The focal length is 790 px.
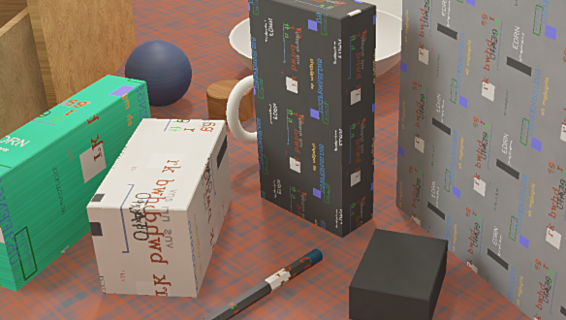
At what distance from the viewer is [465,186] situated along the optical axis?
534mm

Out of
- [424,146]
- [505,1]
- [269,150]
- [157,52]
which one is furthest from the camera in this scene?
[157,52]

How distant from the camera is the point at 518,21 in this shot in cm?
44.6

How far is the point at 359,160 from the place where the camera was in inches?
22.69

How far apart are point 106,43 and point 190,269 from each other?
0.410m

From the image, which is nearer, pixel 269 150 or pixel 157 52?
pixel 269 150

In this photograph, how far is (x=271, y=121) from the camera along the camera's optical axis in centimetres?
60.2

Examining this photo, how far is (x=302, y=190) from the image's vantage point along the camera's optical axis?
23.86 inches

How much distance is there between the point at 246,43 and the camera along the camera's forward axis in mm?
881

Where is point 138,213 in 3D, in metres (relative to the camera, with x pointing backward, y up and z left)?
(-0.512, -0.035, 0.093)

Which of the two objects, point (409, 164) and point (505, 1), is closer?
point (505, 1)

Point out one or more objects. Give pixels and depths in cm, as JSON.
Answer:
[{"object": "box", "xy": [398, 280], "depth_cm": 50.1}, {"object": "pencil", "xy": [255, 294], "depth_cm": 52.8}]

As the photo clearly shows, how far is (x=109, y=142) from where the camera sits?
61.8cm

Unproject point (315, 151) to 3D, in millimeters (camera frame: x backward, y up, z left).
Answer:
(-578, 6, -24)

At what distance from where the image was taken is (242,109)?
0.766m

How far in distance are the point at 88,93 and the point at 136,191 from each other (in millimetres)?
137

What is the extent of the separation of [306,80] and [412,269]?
15.0 cm

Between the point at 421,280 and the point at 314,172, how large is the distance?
0.128 metres
